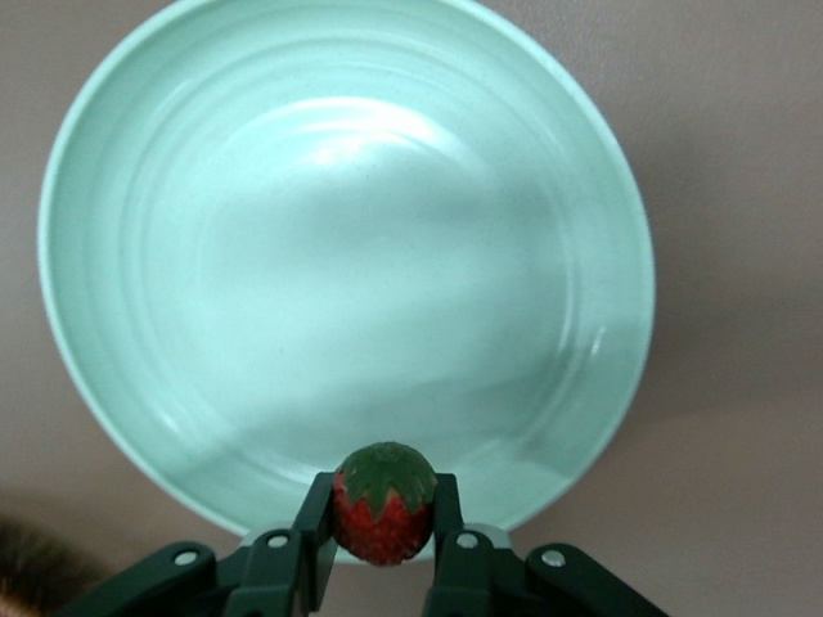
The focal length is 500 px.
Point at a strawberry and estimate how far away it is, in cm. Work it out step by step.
Location: (383, 504)
Opposite edges: (379, 566), (388, 443)
Span in pixels = sqrt((388 - 379)**2 + (566 - 443)**2) = 123 px
True span ~ 3.3 cm
Distance from the camera = focal length * true span / span in pixels = 500 * 3.3 / 123 = 13.4 cm
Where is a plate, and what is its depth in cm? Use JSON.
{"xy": [154, 424], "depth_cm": 18.7}
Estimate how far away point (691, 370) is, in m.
0.181
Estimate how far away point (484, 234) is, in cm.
16.7
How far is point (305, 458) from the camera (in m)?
0.199
